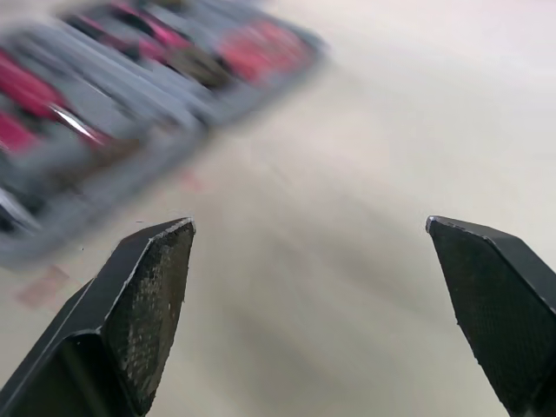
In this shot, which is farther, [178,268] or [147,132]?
[147,132]

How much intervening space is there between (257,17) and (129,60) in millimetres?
105

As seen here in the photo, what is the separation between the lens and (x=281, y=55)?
23.9 centimetres

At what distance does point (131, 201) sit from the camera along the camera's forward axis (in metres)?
0.179

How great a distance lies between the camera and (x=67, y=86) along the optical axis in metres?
0.220

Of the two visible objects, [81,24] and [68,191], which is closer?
[68,191]

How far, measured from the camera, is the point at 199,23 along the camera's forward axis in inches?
10.37

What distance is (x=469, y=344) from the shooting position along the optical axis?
3.19 inches

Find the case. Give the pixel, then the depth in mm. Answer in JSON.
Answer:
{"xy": [130, 96], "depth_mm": 210}

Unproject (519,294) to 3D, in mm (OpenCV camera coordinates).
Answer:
(46, 16, 63)

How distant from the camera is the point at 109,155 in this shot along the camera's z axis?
0.182 metres

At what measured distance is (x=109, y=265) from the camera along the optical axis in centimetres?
6.5

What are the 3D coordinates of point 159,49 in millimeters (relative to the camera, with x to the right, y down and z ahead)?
(-85, -115, 240)

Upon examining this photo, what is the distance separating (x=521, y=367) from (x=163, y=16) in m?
0.312

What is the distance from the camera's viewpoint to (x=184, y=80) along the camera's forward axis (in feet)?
0.720

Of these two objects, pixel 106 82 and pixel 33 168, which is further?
pixel 106 82

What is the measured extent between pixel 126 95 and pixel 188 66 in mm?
46

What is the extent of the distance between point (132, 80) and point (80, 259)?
4.86 inches
